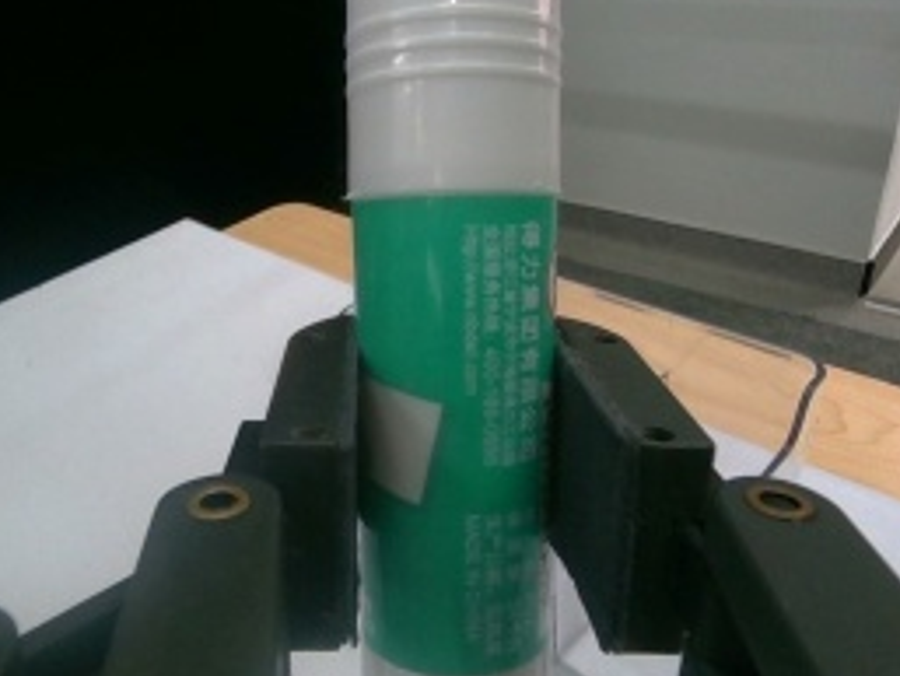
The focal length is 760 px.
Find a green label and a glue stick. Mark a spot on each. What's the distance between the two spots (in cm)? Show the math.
Green label: at (453, 253), depth ≈ 8.7 cm
Glue stick: at (453, 15), depth ≈ 8.5 cm
Gap across the image ≈ 2.6 cm
Depth gap = 8.7 - 8.5 = 0.2 cm
Total distance = √(gap across the image² + depth gap²) = √(2.6² + 0.2²) = 2.6 cm
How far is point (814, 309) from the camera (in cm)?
148.8
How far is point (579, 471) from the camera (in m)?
0.09
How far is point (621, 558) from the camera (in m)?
0.08
